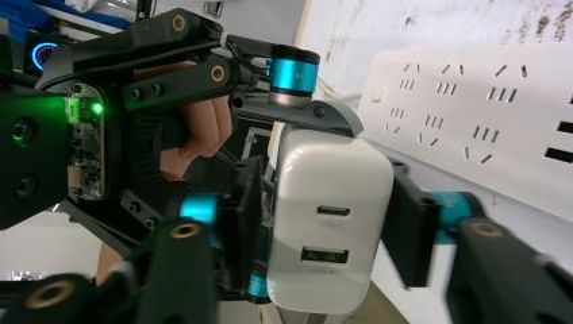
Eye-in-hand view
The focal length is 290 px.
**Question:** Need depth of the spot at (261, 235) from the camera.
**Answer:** Around 9.6 centimetres

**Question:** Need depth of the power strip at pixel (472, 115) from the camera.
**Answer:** Around 19.2 centimetres

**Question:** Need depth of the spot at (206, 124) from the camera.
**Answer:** Around 16.0 centimetres

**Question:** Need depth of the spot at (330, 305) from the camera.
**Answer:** Around 6.5 centimetres

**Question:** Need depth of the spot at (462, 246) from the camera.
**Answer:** Around 7.4 centimetres

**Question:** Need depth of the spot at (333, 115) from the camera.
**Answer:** Around 7.1 centimetres

